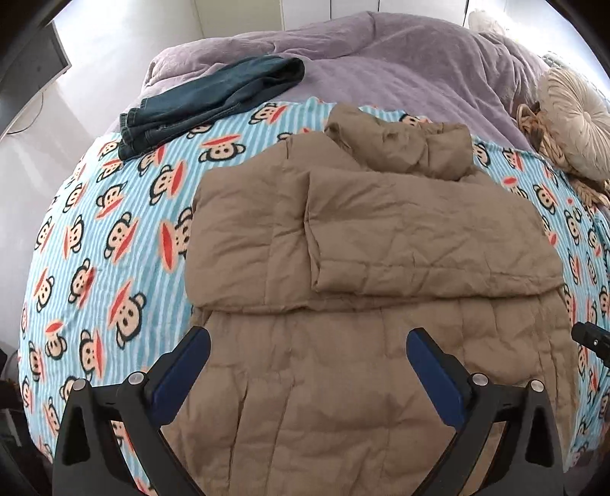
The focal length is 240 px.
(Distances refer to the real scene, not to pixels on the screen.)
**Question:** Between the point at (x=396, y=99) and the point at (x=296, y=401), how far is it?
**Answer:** about 58.9 centimetres

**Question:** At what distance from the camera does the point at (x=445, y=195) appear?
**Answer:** about 24.3 centimetres

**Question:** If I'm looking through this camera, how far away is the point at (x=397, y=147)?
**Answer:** about 27.0 centimetres

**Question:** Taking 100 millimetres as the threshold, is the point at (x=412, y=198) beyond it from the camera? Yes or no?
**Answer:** yes

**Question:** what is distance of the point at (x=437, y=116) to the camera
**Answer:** about 40.3 centimetres

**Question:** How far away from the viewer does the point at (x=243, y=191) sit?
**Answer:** about 24.0 centimetres

